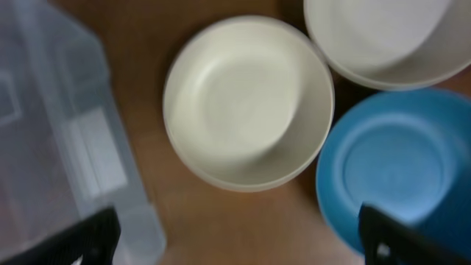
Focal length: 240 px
[request] Should the TCP slide left or right to align with the blue bowl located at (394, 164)?
[reply] Right.
[request] Lateral offset direction of the container located at (69, 174) relative to the TCP: left or right?
[reply] Left.
[request] What forward distance along the tool axis separates the fingertips from the container located at (69, 174)?
[reply] About 9.4 inches.
[request] How far must you still advance to be level with the blue bowl?
[reply] About 7.3 inches.
